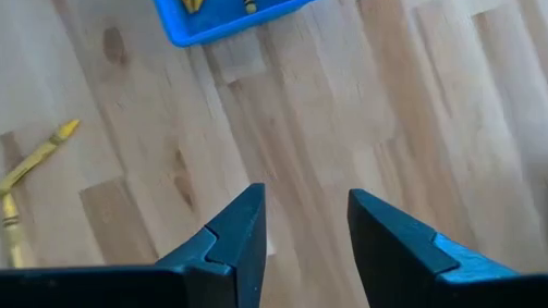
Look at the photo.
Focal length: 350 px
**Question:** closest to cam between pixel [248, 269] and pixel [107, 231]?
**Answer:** pixel [248, 269]

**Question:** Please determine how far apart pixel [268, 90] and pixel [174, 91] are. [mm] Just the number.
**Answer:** 76

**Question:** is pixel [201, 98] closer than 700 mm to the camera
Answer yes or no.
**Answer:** Yes

